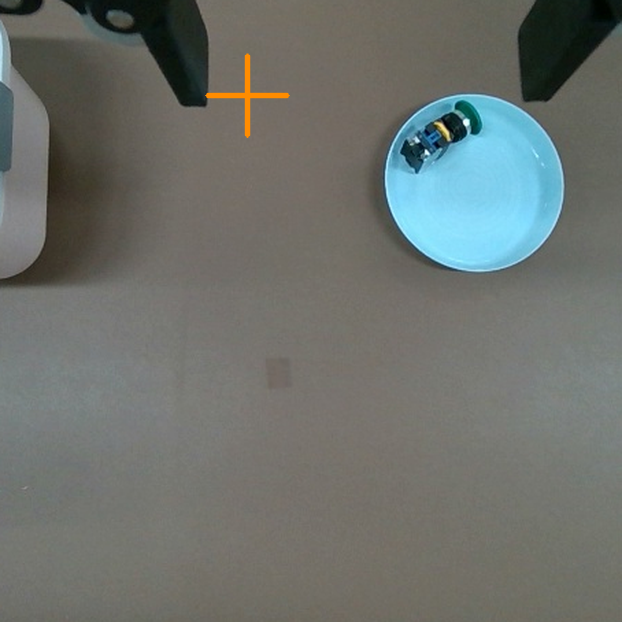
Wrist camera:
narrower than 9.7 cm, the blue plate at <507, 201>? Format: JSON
{"value": false}
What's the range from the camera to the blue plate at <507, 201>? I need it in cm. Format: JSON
{"value_cm": 55.2}
